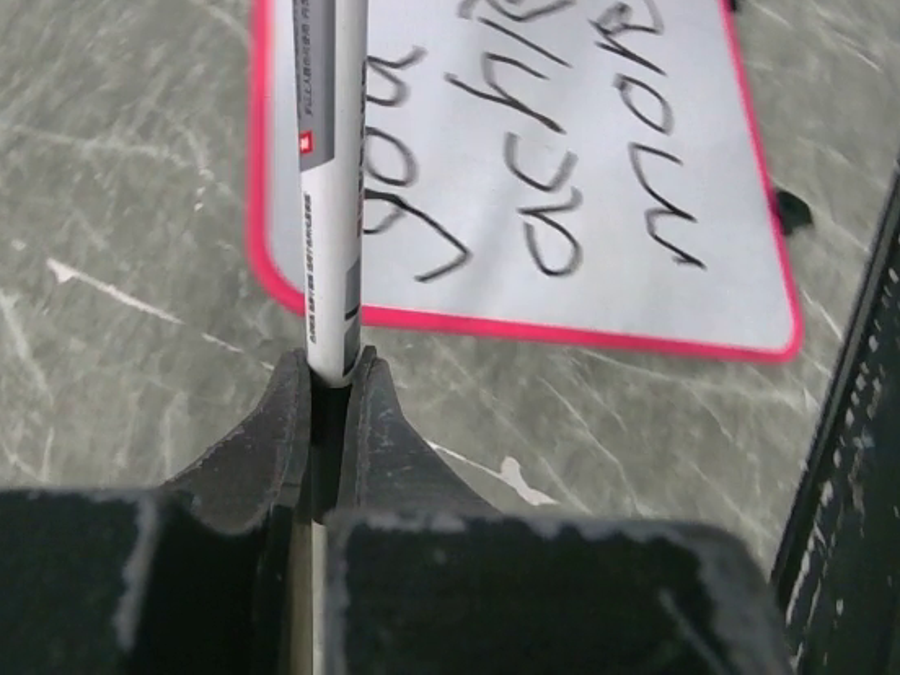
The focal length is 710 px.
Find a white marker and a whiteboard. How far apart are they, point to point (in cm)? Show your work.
White marker: at (330, 7), depth ≈ 9.5 cm
Whiteboard: at (574, 225), depth ≈ 29.3 cm
Offset across the image ≈ 9.0 cm
Depth offset = 29.3 - 9.5 = 19.8 cm
Distance = √(offset across the image² + depth offset²) = √(9.0² + 19.8²) = 21.7 cm
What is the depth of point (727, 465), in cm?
34.9
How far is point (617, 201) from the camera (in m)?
0.309
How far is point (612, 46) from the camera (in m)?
0.342
